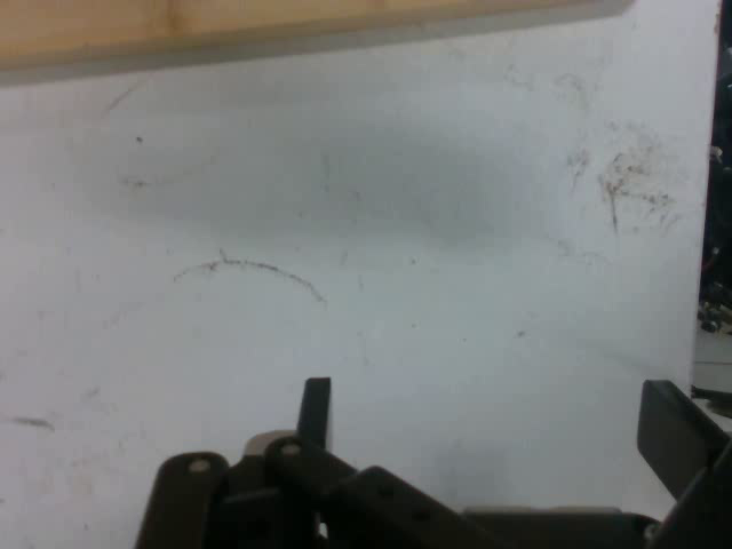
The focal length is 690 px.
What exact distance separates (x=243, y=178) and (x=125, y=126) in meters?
0.055

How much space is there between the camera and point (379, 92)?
0.293 meters

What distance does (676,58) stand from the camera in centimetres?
28.8

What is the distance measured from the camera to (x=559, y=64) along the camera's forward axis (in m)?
0.290

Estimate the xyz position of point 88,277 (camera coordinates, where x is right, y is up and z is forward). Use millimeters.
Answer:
(-122, -2, 306)

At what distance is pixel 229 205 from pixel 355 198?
0.055 meters

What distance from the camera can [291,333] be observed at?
30.5 cm

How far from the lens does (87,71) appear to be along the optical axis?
0.974ft

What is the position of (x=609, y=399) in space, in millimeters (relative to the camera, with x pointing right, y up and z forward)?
(105, -55, 303)

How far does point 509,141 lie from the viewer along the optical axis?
0.293 metres

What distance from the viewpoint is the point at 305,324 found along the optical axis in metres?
0.304

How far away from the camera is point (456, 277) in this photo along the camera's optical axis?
0.300m

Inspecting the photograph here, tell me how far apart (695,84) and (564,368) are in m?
0.131

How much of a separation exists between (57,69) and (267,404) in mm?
170

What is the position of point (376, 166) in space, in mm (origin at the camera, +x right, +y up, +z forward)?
(4, 46, 296)

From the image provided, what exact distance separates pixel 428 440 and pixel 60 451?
16.5 cm

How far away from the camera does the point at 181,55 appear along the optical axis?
29.5 centimetres

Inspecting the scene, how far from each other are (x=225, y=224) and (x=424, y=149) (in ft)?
0.302
